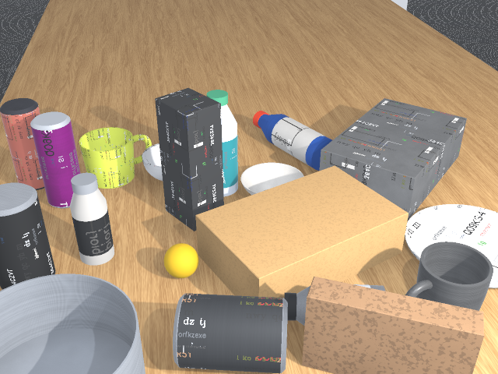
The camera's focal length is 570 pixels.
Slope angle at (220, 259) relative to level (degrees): 90
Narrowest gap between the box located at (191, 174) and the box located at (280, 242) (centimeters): 4.8
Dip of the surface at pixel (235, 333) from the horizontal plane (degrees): 45
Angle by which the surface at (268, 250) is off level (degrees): 0
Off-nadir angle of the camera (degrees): 58
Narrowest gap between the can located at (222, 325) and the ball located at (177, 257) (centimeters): 7.4
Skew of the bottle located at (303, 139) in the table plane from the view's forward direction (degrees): 37
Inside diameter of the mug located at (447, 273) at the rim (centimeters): 6.9
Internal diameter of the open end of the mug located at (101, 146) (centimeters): 7.7
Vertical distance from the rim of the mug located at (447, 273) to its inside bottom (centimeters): 6.3
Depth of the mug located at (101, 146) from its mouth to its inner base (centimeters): 6.2
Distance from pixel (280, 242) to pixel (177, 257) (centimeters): 12.5
